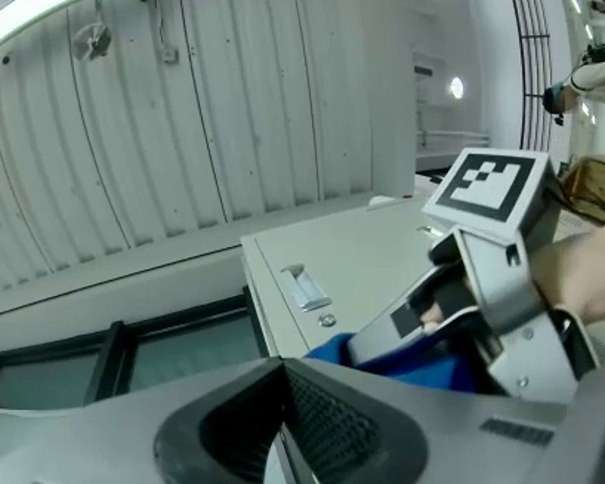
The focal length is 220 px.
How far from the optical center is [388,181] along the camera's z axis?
168.3cm

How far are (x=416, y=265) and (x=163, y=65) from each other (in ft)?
5.23

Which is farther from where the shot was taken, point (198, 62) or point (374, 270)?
point (198, 62)

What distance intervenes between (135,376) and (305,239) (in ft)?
4.72

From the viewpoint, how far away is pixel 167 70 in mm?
991

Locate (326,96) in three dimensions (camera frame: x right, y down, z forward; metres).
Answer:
(0.181, -1.017, 1.416)

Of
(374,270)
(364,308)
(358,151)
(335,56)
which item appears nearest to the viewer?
(364,308)

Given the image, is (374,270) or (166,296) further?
(166,296)

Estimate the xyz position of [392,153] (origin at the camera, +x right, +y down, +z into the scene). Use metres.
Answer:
(0.671, -0.652, 1.548)

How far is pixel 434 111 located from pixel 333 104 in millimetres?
4544

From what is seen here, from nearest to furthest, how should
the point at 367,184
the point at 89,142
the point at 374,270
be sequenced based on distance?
the point at 374,270
the point at 89,142
the point at 367,184

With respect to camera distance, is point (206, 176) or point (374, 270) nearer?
point (374, 270)

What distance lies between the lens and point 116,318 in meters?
1.15

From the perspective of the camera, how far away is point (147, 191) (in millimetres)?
1223

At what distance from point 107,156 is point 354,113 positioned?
1715mm

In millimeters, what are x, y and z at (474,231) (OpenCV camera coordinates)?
(99, -6, 113)

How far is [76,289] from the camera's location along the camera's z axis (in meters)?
1.04

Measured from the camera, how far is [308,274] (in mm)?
340

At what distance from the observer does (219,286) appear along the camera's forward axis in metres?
1.34

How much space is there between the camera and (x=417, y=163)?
4.41 meters

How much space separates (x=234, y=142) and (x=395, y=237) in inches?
49.70

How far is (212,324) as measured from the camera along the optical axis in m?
1.37
